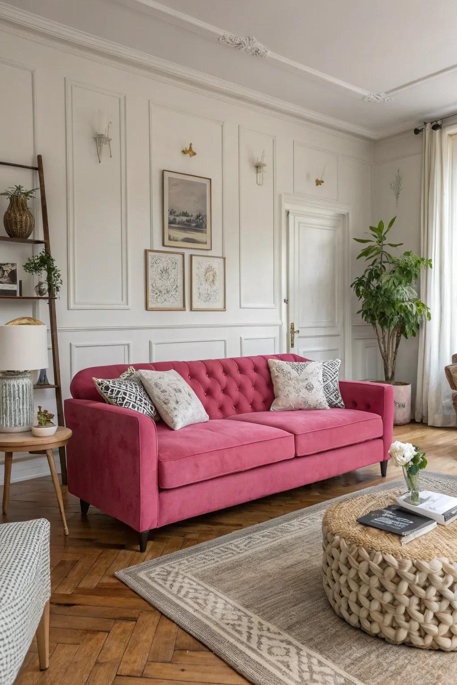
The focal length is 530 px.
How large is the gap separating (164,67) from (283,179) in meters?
1.60

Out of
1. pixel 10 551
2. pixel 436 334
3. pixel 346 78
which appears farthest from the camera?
pixel 436 334

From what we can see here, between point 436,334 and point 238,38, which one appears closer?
point 238,38

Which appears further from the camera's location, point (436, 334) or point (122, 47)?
point (436, 334)

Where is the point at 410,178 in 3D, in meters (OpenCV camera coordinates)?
(2.02, -1.83, 5.93)

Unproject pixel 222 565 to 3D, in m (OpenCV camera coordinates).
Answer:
(-0.03, 1.00, 2.39)

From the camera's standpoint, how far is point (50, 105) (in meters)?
3.81

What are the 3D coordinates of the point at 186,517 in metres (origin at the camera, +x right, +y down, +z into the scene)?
(-0.22, 0.90, 2.73)

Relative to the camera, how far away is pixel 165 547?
2.62 metres

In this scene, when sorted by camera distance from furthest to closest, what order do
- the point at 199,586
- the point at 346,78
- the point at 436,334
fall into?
1. the point at 436,334
2. the point at 346,78
3. the point at 199,586

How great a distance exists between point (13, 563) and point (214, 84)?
169 inches

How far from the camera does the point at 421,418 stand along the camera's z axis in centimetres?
571

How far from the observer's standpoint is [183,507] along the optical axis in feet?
8.86

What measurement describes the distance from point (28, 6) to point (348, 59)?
245cm

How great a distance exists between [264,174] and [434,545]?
4091 mm

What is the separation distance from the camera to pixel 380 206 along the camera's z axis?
6242 mm

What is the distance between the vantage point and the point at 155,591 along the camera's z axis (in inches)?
85.1

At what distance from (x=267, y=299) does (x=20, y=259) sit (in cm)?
238

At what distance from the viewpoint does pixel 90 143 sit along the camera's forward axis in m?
4.03

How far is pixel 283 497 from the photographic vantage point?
11.1 feet

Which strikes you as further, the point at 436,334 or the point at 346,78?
the point at 436,334

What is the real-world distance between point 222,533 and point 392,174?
190 inches

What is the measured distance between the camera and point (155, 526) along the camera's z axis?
8.53 feet
